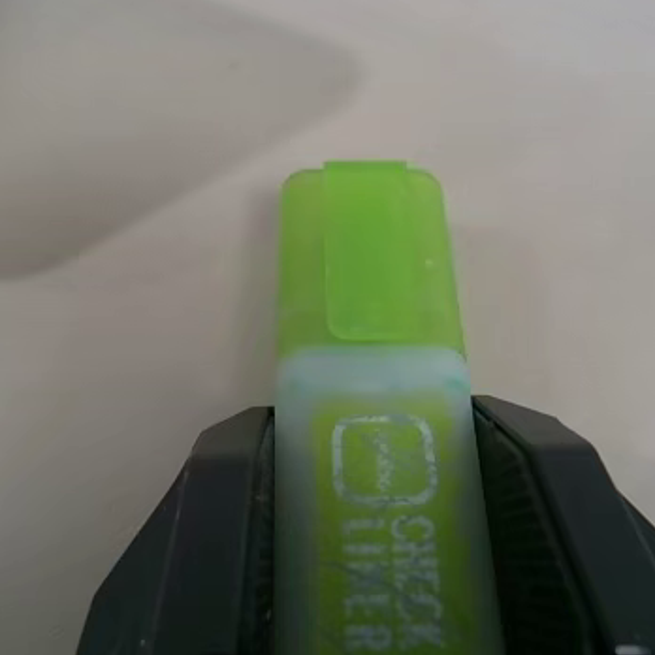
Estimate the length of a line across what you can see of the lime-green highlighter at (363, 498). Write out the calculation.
Physical size ≈ 2.2 cm
Edge pixels: (277, 498), (482, 498)
Apparent size = 482 − 277 = 205 px
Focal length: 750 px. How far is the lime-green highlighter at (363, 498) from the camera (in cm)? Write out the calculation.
Distance from the camera = focal length × physical size / apparent size = 750 × 2.2 / 205 = 8.0 cm
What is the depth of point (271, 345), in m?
0.112
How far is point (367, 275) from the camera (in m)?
0.096
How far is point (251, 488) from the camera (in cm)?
6.9
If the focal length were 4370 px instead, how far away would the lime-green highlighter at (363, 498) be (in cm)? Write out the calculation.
Distance from the camera = focal length × physical size / apparent size = 4370 × 2.2 / 205 = 46.9 cm
